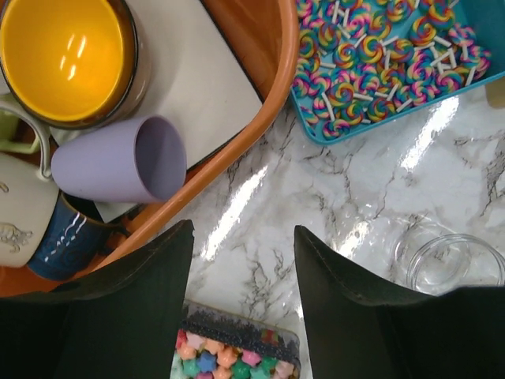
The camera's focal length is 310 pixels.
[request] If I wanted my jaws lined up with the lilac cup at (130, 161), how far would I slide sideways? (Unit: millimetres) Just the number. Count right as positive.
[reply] -90
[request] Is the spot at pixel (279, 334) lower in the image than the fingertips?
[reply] yes
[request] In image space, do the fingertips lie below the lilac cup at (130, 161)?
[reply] yes
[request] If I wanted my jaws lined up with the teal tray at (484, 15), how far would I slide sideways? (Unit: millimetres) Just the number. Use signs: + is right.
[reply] +211
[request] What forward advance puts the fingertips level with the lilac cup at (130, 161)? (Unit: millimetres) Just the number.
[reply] 91
